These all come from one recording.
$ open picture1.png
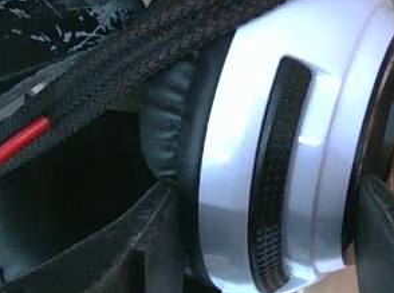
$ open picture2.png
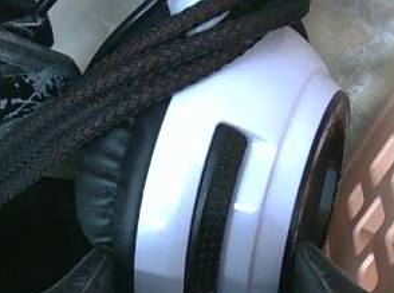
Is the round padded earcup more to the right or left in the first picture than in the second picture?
right
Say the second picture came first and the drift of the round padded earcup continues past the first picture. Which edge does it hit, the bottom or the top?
the top
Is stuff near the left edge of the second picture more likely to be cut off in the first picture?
no
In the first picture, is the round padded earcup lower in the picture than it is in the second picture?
no
